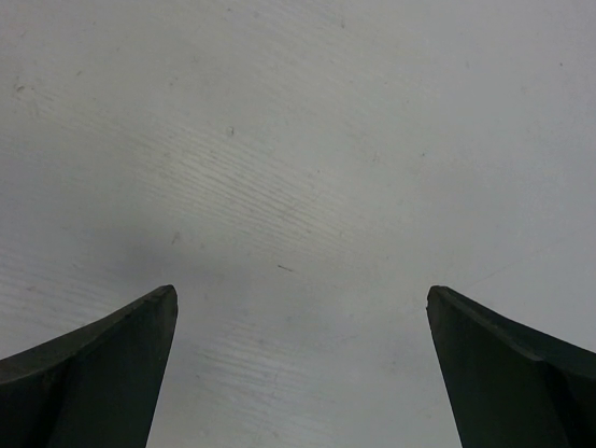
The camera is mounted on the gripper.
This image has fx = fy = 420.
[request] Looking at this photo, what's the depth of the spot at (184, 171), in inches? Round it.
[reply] 9 inches
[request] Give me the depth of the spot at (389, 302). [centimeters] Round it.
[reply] 26 centimeters
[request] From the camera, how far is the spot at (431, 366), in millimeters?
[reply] 267 millimeters
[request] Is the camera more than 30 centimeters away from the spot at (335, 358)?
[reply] no
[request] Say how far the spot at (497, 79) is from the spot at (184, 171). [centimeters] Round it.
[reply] 21 centimeters
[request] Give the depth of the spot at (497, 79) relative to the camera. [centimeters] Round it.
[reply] 27 centimeters
